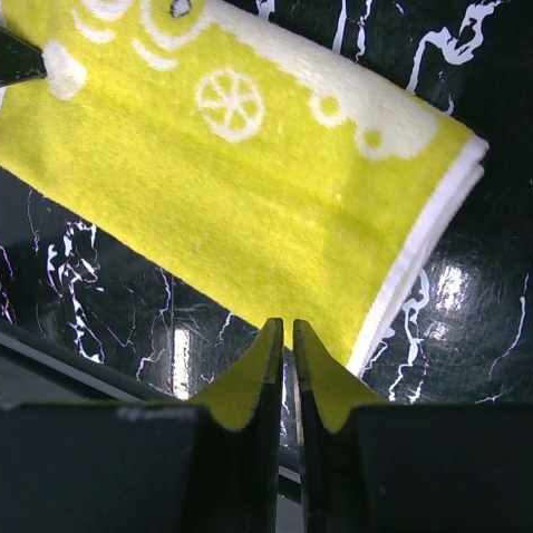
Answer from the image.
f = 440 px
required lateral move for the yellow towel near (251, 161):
left
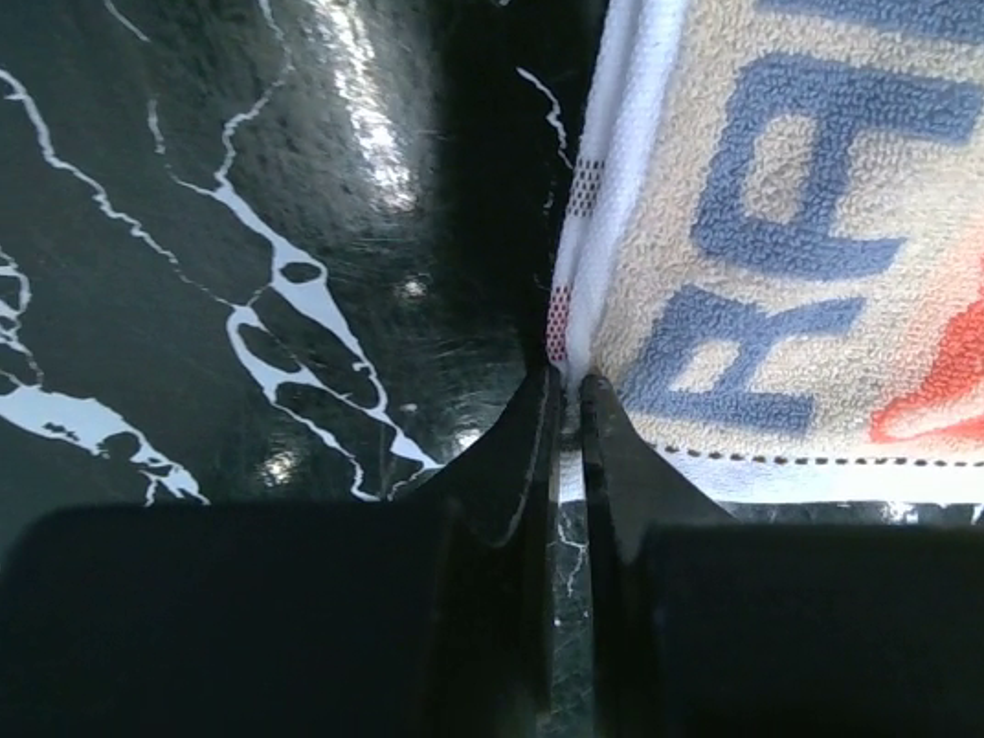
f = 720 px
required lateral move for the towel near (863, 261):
right
